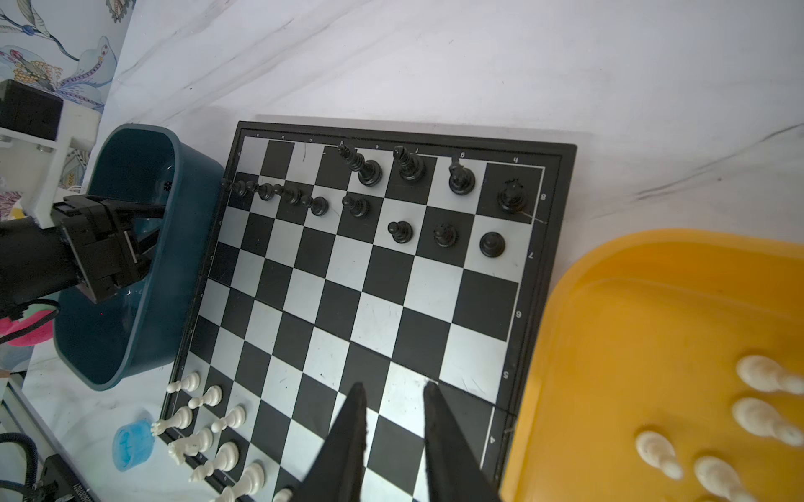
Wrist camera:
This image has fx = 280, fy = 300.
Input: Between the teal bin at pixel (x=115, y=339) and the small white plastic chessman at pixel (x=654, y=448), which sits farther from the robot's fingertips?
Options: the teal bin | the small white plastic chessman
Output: the teal bin
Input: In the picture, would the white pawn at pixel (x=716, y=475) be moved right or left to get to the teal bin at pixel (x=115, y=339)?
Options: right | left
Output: left
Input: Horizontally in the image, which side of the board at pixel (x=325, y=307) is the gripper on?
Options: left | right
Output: right
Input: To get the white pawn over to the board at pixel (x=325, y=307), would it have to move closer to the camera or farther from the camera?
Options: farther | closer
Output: farther
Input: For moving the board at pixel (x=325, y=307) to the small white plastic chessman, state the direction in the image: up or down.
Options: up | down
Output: down
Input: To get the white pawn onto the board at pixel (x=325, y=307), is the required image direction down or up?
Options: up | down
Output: up
